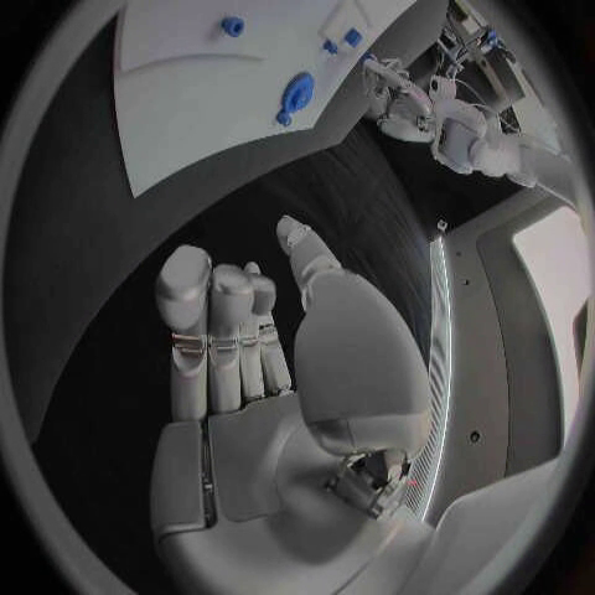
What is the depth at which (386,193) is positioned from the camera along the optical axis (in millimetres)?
1615

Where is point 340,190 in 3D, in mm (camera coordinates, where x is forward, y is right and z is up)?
(1156, 365, 659)

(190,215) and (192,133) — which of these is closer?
(192,133)

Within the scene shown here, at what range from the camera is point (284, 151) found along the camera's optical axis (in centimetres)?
35.7

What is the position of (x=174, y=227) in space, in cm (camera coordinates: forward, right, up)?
(22.9, -19.8, 9.4)

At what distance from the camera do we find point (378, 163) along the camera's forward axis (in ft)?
5.744

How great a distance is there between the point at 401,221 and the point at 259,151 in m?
1.995

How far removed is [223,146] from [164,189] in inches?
3.64

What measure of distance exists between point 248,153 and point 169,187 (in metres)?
0.155

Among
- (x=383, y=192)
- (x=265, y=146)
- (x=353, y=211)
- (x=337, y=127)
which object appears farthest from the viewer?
(x=383, y=192)

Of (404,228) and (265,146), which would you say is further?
(404,228)

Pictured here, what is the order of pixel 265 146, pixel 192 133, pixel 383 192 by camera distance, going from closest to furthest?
pixel 192 133 → pixel 265 146 → pixel 383 192

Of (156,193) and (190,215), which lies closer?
(156,193)

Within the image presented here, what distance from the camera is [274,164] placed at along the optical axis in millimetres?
369

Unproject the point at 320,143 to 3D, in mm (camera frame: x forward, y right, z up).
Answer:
(478, 95, 424)

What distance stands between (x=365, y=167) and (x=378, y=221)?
56.7 cm

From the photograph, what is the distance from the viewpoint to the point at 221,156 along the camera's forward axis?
21.0 centimetres

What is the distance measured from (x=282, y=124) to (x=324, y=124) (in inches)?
10.12

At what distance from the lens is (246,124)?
181mm

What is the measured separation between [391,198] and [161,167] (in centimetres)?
217.9

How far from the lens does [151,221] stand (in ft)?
0.571

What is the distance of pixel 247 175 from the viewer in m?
0.313

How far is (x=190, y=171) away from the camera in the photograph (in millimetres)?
181
